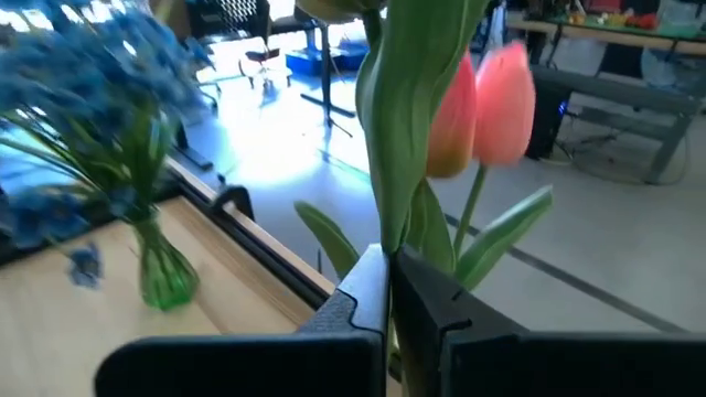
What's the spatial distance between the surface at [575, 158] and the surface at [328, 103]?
Roughly 202.8 cm
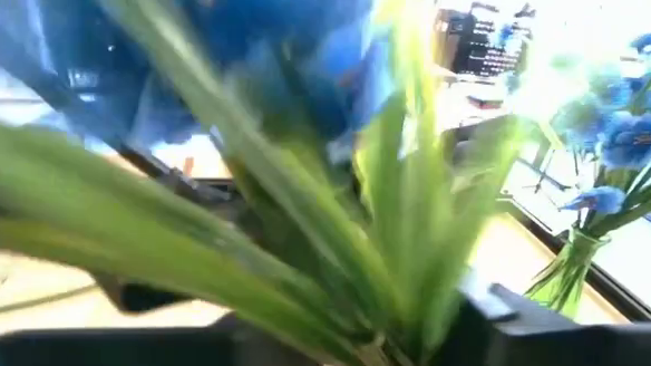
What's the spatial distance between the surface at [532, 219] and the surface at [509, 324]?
Roughly 59.4 cm
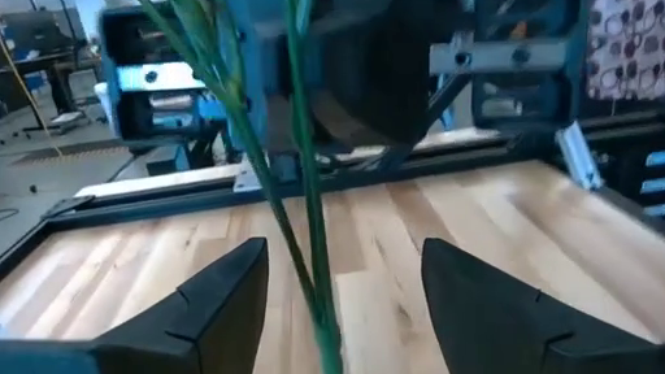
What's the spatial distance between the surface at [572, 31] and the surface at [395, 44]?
Roughly 7.1 cm
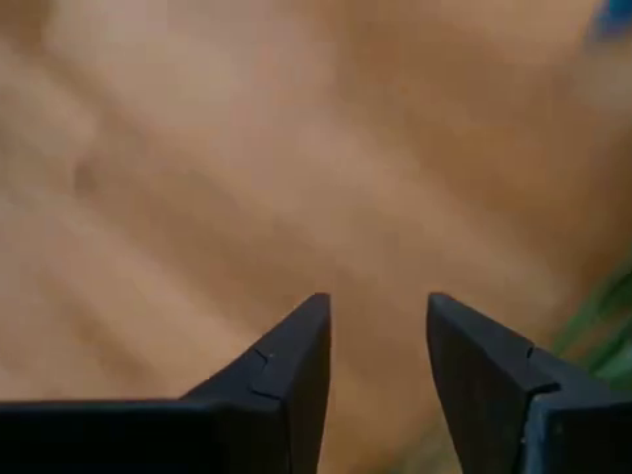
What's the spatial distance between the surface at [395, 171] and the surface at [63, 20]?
Roughly 18.2 cm
